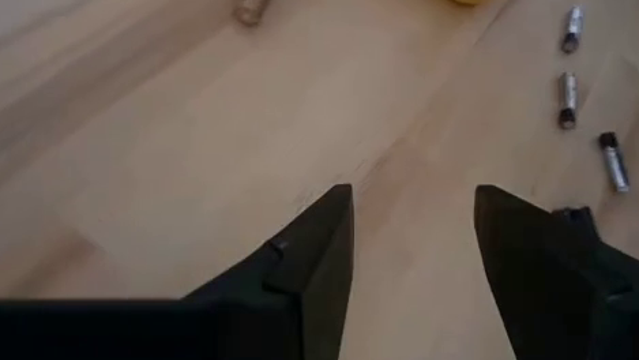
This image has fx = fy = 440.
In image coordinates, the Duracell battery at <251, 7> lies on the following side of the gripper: left.
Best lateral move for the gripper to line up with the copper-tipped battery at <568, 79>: right.
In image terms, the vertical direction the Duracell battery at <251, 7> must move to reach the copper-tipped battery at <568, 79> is down.
